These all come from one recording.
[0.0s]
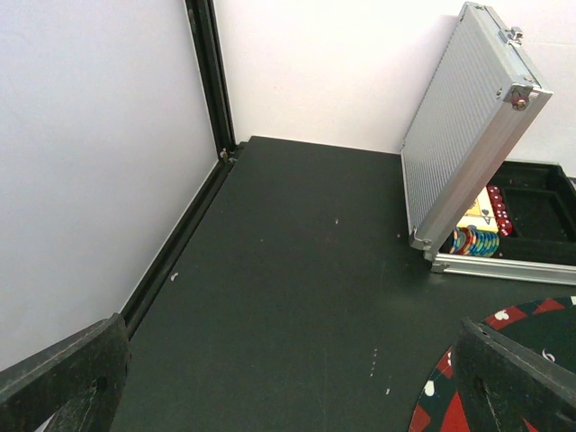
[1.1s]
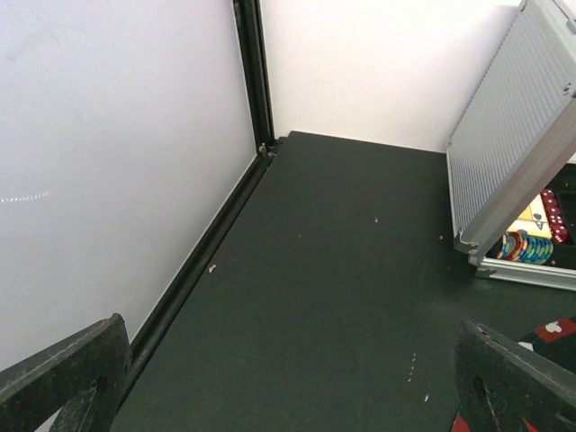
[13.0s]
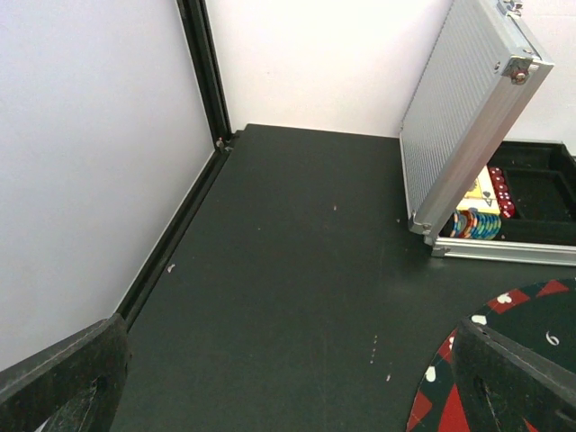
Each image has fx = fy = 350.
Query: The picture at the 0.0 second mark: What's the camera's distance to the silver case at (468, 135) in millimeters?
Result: 320 millimeters
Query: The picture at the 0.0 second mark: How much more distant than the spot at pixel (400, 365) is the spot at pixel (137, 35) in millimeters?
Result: 53 millimeters
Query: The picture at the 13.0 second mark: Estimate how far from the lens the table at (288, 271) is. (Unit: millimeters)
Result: 421 millimeters
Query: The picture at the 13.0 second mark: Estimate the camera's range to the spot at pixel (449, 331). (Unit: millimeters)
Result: 360 millimeters
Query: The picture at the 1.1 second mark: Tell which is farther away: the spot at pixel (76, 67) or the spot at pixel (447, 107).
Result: the spot at pixel (447, 107)
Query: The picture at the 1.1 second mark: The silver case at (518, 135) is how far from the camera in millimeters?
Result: 314 millimeters
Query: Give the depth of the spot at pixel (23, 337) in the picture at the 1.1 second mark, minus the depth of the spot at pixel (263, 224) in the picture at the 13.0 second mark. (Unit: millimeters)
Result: -175 millimeters
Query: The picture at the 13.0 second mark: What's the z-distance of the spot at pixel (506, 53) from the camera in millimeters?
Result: 259 millimeters
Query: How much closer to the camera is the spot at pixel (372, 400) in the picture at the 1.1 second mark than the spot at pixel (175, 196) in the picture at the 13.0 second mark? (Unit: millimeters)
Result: 231 millimeters
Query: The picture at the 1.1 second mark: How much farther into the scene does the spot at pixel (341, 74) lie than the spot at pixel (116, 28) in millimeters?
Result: 218 millimeters
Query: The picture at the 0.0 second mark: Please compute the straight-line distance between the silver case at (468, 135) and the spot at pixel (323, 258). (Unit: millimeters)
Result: 219 millimeters
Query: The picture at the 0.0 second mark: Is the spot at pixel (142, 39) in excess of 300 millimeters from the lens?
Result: yes
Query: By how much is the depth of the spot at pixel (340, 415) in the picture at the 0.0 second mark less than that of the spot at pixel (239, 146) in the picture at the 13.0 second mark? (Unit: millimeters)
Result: 275 millimeters
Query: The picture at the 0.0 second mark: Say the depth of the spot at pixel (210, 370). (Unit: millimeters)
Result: 356 millimeters
